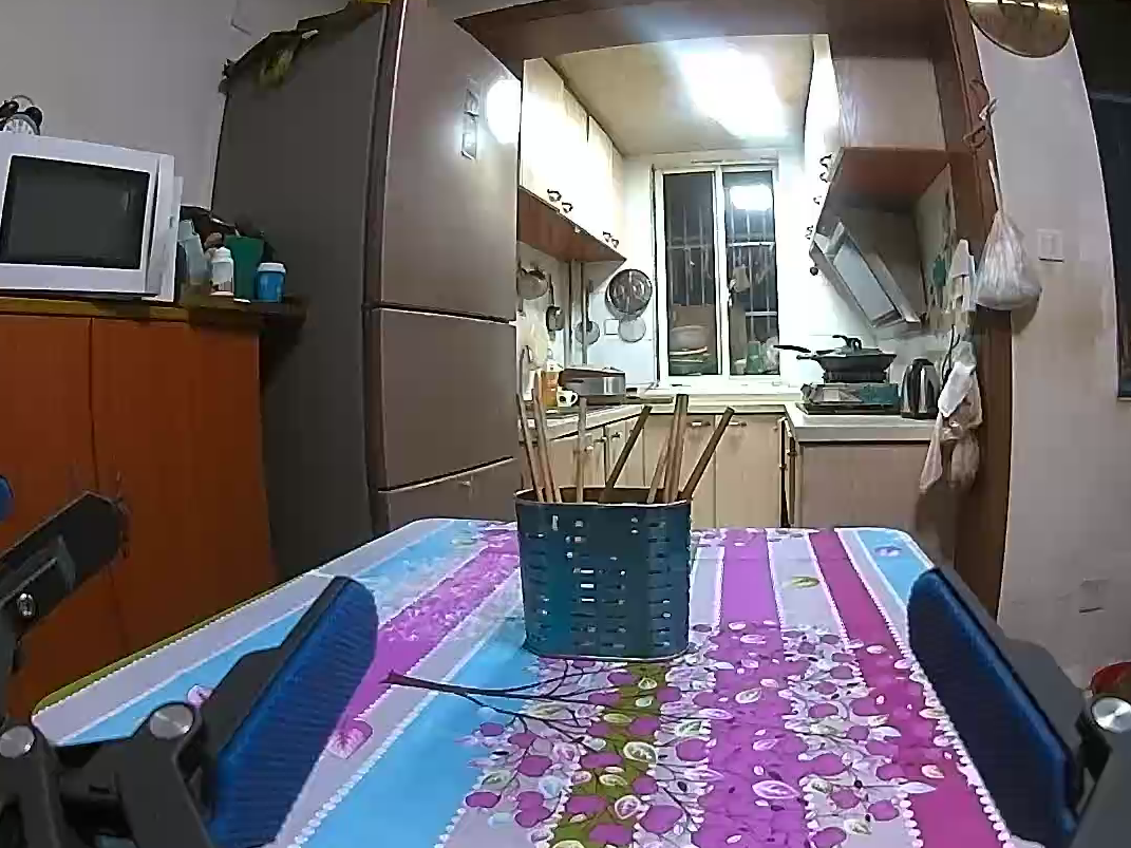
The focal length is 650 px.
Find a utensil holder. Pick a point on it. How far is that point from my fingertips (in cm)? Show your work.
Where the fingertips would meet: pixel (648, 580), depth: about 12.9 cm
Utensil holder: pixel (607, 563), depth: about 51.9 cm
Ahead = object depth - fingertip depth = 51.9 - 12.9 = 39.0 cm
Right of the fingertips: about -3.0 cm
Down from the fingertips: about 9.5 cm
Distance = sqrt(ahead^2 + right^2 + down^2) = sqrt(39.0^2 + (-3.0)^2 + 9.5^2) = 40.3 cm
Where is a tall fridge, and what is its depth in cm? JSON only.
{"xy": [373, 168], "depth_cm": 113.9}
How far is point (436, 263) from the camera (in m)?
1.304
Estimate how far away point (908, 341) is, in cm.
257.9
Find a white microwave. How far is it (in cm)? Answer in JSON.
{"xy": [109, 206], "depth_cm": 72.2}
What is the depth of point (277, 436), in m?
1.231
